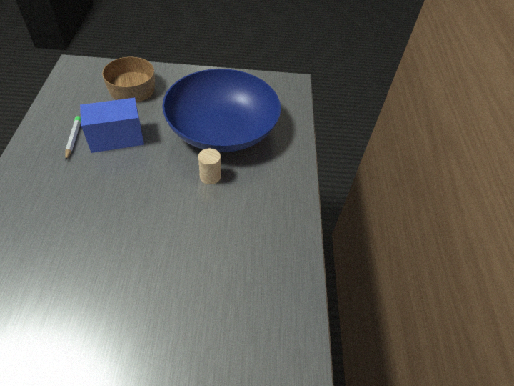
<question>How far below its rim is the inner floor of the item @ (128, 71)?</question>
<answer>About 31 mm</answer>
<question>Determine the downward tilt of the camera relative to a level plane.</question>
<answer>About 52 deg</answer>
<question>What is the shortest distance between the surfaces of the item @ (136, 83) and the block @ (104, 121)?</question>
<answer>About 56 mm</answer>
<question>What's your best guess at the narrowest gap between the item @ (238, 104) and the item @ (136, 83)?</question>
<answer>About 56 mm</answer>
